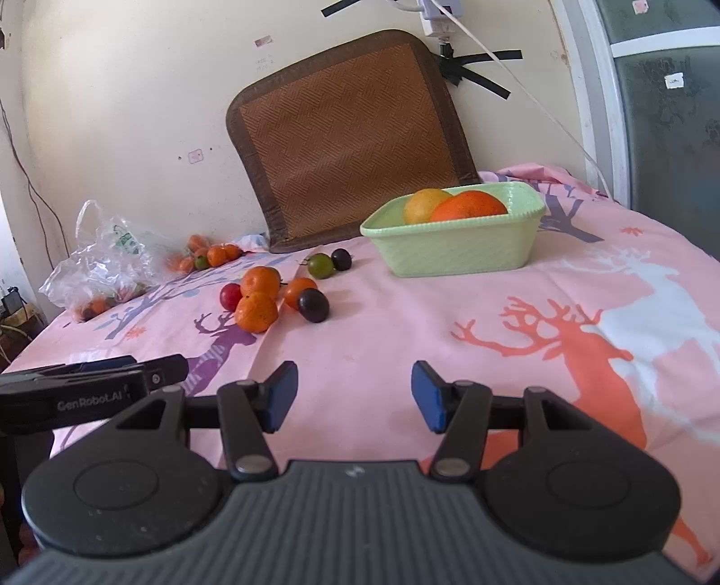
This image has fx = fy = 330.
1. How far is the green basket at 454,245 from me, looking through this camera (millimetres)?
273 mm or so.
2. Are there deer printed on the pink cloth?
Yes, the cloth has deer printed on it.
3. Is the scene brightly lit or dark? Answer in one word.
Bright
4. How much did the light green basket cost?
Can't tell from the photo.
